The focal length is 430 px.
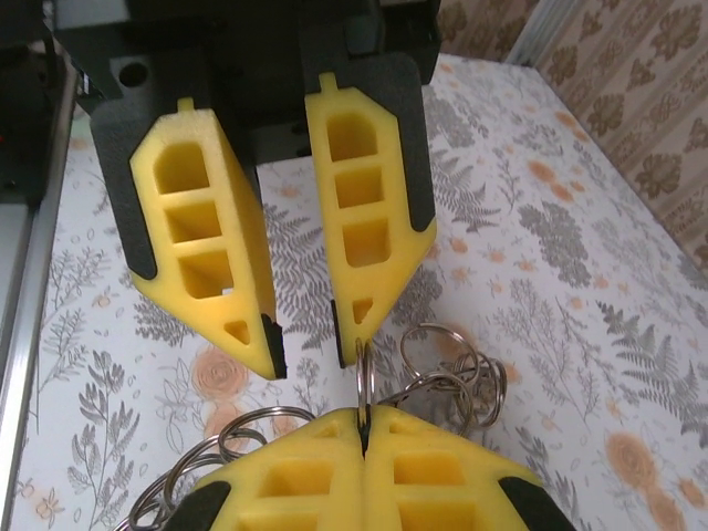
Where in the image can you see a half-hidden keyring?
(364, 383)

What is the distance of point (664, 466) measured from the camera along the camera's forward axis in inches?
14.27

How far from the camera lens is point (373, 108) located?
3.75 inches

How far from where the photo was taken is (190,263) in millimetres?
98

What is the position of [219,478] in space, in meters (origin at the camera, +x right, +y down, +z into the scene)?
(-0.021, 0.032, 0.065)

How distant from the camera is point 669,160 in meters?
0.613

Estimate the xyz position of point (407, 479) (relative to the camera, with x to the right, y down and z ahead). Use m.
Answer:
(0.008, 0.036, 0.072)

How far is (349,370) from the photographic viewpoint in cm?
33.3

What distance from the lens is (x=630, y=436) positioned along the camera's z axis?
37.0cm

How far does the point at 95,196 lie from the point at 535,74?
73.4 centimetres

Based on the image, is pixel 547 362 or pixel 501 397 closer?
pixel 501 397

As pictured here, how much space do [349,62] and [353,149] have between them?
0.020 metres

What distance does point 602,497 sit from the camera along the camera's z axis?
330mm

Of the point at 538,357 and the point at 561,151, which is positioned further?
the point at 561,151

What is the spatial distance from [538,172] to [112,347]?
532mm

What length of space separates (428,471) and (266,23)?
0.326 ft

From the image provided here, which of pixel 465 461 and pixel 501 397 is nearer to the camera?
pixel 465 461

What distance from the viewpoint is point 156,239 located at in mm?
94
